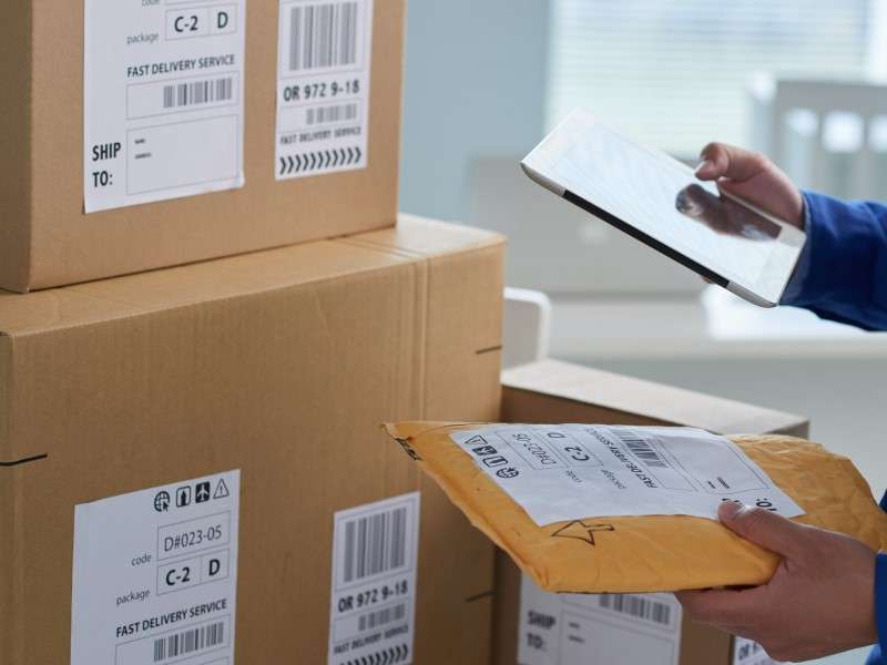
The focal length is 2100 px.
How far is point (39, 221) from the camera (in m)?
1.260
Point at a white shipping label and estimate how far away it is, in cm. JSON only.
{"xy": [619, 471], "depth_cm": 125.0}
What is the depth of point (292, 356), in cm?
134.3
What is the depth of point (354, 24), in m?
1.417
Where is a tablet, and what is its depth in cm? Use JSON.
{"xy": [668, 208], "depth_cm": 139.2}
